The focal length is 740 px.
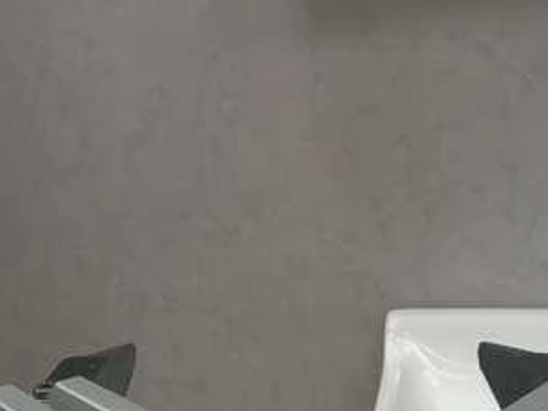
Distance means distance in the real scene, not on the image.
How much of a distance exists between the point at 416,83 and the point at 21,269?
407mm

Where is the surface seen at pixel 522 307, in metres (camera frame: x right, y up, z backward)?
(0.201, -0.082, -0.594)

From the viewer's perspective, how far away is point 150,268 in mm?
668

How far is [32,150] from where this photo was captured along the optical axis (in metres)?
0.67

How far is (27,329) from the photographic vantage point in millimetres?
716

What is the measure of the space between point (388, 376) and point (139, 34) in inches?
13.54

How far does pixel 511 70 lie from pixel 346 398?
1.026 feet

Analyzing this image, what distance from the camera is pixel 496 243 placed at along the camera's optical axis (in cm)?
58.7

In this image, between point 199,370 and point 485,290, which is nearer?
point 485,290

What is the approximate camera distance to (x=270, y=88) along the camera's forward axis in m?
0.60

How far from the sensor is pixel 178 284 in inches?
26.18

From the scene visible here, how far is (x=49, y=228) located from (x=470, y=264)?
379 mm

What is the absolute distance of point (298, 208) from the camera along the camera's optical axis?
0.62m

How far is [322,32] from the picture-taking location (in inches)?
22.85

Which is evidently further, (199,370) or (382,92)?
(199,370)

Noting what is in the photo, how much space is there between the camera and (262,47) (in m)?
0.59

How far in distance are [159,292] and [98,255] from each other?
6.7cm

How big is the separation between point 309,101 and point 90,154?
205 mm

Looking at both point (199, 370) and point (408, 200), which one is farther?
point (199, 370)

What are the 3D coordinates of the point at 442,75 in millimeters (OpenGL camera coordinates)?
(130, 101, -567)

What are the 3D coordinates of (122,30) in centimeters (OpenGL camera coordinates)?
(-12.9, 14.9, -61.8)
